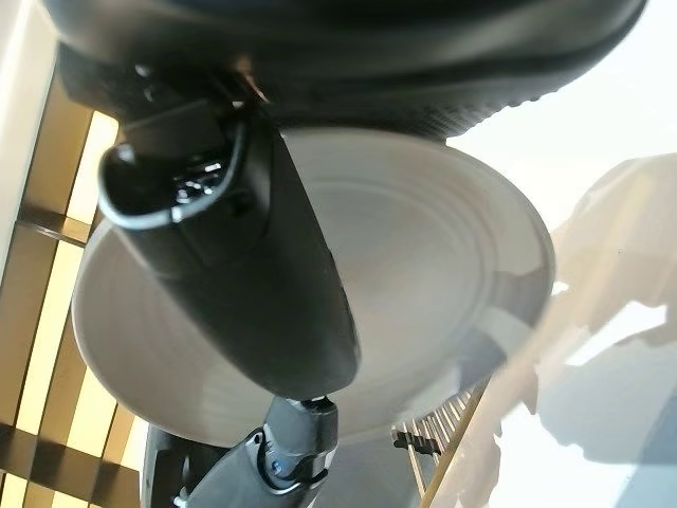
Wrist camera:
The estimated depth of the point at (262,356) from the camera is 2.8 in.
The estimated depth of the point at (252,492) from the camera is 5.5 in.
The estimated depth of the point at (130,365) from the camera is 5.4 in.
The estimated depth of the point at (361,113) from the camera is 2.5 in.
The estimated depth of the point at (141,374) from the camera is 5.6 in.
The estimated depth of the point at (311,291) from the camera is 2.6 in.
